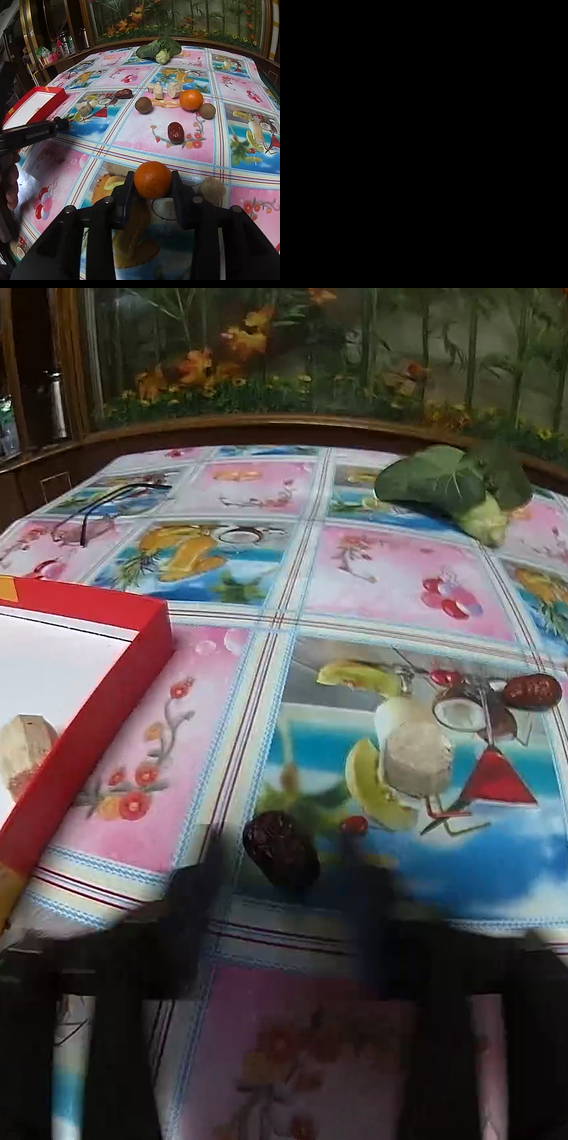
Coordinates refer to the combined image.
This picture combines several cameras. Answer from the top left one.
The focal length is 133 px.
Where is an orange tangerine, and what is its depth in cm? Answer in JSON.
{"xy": [153, 180], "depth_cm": 9.6}
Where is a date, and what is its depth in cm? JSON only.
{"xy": [175, 132], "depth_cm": 14.7}
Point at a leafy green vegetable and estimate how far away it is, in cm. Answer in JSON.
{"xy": [159, 50], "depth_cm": 31.4}
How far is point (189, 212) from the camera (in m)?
0.07
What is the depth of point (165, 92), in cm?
22.9
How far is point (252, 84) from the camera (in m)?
0.25
